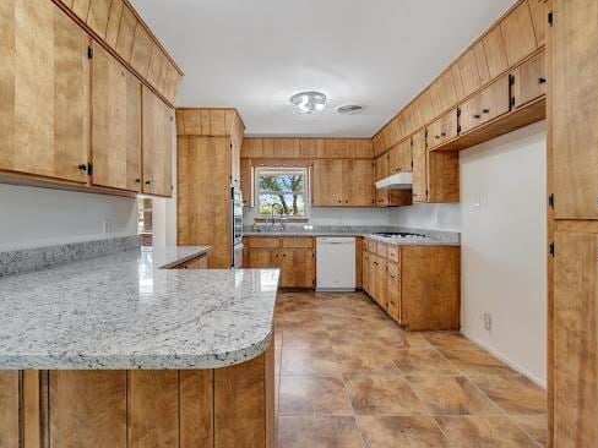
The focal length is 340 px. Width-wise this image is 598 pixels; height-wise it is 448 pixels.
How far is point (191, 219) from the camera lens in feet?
13.2

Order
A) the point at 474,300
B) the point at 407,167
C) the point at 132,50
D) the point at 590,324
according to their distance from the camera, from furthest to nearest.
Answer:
the point at 407,167 > the point at 474,300 > the point at 132,50 > the point at 590,324

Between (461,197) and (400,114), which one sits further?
(400,114)

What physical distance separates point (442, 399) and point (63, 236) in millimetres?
2568

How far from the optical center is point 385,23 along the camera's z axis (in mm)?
2327

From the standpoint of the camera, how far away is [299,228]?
5.81m

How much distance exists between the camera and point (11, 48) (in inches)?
44.8

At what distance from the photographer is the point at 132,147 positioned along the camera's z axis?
2102 mm

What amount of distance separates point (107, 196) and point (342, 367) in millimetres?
2212

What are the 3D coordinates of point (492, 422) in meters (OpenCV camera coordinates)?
(1.10, 1.15, 2.10)

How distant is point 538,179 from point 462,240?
3.78 ft

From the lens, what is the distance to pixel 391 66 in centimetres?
299

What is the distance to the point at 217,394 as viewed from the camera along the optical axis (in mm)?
785

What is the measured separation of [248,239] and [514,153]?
3.55m

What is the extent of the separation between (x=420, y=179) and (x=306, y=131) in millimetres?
1937

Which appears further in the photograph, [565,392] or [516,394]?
[516,394]

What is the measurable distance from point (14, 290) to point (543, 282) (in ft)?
10.0

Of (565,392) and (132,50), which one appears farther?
(132,50)

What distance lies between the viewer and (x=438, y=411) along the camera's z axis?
218 cm

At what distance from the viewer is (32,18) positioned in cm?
125

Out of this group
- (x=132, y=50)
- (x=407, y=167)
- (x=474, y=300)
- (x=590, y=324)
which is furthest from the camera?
(x=407, y=167)

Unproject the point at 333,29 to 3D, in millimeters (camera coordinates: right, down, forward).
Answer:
(223, -1306, 2356)

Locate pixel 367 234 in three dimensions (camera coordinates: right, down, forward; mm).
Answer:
(1014, 159, 5416)
